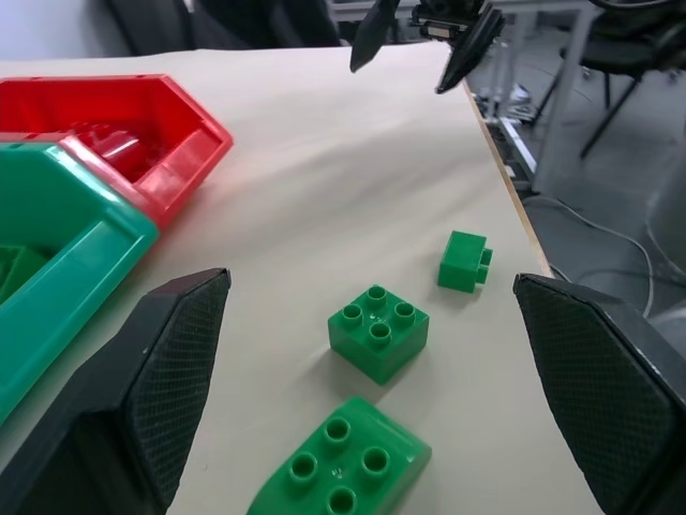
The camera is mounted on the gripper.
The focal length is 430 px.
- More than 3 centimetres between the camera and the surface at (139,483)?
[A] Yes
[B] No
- A
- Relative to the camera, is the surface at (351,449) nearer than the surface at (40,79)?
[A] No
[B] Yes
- B
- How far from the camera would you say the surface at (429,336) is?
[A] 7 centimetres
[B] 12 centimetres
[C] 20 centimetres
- C
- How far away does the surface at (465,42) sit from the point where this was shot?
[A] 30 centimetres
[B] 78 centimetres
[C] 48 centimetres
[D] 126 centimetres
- A
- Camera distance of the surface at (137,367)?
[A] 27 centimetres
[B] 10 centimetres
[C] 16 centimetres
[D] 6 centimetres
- D
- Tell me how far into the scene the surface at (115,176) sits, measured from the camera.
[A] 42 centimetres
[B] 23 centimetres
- B
